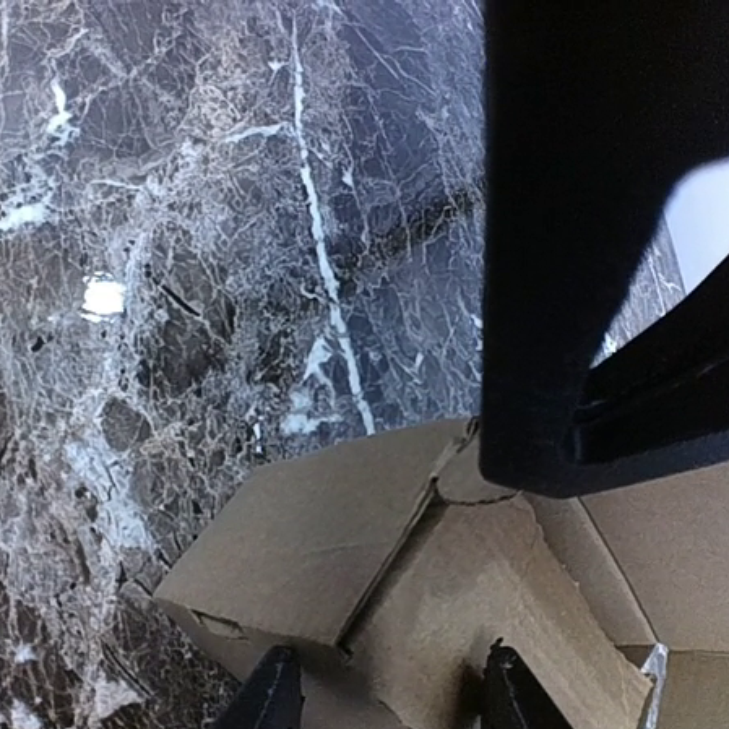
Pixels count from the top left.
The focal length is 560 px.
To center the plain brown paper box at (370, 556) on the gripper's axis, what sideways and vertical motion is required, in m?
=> 0.004 meters left and 0.021 meters up
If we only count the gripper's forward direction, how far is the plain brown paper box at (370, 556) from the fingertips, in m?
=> 0.010 meters
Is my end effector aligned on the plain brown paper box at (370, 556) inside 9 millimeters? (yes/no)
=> no
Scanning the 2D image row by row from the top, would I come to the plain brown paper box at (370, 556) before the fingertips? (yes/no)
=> yes
